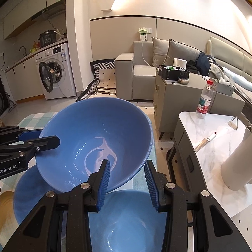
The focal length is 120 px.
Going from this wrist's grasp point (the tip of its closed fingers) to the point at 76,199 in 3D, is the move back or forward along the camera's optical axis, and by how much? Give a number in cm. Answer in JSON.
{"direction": "back", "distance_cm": 6.8}

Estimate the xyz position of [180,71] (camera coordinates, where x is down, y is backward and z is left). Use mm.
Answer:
(-340, -621, -332)

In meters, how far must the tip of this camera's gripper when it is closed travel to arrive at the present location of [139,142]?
0.047

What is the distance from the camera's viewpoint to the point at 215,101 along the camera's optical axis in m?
0.609

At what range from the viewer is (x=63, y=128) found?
0.614ft

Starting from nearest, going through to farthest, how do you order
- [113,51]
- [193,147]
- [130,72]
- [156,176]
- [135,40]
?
[156,176]
[193,147]
[130,72]
[135,40]
[113,51]

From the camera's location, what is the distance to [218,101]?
1.969 feet

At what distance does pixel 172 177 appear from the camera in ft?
2.227

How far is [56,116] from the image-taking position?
17.9 cm

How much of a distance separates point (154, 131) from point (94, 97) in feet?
2.866

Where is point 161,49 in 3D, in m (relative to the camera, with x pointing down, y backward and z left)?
(-1.025, -1.291, -0.458)

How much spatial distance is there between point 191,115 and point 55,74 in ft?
5.462

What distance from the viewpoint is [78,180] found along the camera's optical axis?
0.485 ft

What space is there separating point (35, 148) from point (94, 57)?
6.674 ft

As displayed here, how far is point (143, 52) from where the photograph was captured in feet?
4.872

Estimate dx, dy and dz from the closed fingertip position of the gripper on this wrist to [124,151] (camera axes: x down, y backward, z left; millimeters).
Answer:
(-4, -61, 4)

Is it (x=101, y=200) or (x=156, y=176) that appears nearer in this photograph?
(x=101, y=200)

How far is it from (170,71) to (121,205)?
27.62 inches

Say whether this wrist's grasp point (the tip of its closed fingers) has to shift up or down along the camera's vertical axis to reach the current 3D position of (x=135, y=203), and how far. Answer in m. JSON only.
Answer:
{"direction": "down", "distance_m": 0.080}

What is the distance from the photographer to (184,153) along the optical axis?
0.514 metres

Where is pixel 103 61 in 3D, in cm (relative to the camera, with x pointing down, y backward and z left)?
(-107.3, -173.7, 37.5)

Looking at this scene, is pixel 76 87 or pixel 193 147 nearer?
pixel 193 147

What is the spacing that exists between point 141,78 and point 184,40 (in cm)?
117.1

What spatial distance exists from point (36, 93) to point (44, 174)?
2312 millimetres

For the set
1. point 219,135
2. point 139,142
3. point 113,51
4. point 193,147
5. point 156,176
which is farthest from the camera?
point 113,51

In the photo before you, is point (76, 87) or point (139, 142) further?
point (76, 87)

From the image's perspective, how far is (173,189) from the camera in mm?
68
